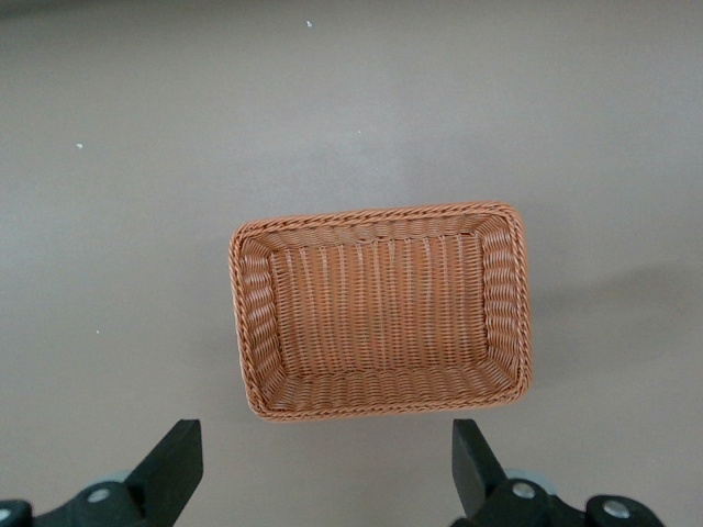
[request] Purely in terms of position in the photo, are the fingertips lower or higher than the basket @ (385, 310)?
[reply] lower
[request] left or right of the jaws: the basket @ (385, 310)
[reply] right
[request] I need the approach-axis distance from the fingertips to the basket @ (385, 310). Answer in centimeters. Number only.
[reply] 39.4
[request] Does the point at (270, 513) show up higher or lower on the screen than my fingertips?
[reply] lower
